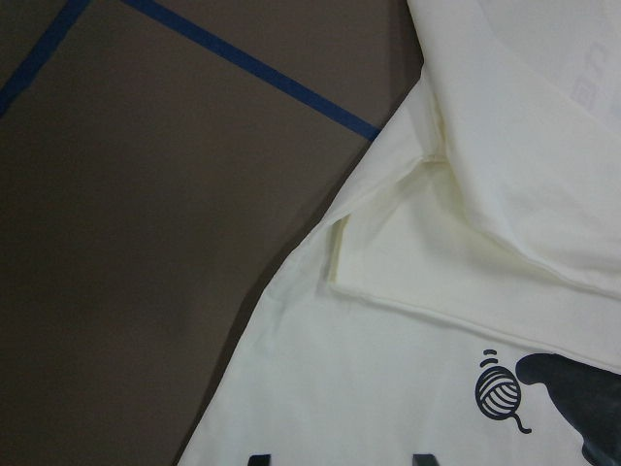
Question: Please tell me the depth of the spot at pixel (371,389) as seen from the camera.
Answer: Roughly 0.251 metres.

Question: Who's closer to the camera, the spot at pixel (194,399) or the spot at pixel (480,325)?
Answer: The spot at pixel (194,399).

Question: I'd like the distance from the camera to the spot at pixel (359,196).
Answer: Roughly 0.267 metres.

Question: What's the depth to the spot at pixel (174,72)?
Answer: Roughly 0.254 metres.

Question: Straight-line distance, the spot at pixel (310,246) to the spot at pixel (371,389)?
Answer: Roughly 0.087 metres.

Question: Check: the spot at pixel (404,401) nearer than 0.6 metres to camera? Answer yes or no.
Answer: Yes.

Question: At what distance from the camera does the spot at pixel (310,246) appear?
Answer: Roughly 0.252 metres.

